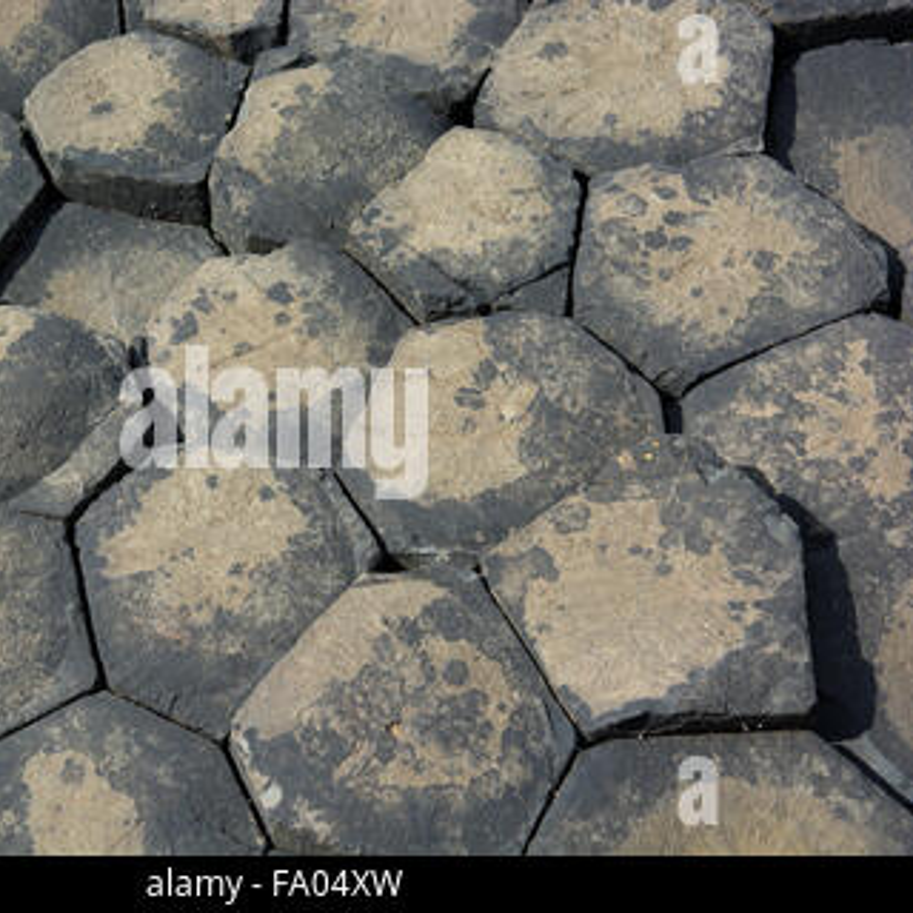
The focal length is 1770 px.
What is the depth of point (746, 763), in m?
2.281
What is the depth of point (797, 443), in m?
2.555
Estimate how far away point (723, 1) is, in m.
2.968
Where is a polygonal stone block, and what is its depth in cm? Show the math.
Position in the image: (403, 726)
Edge pixels: (235, 754), (552, 700)
Size in pixels = sqrt((552 - 235)^2 + (754 - 700)^2) = 322 px
Real size: about 42.0 cm
Depth = focal length * real size / size in pixels = 1770 * 42.0 / 322 = 230.9 cm
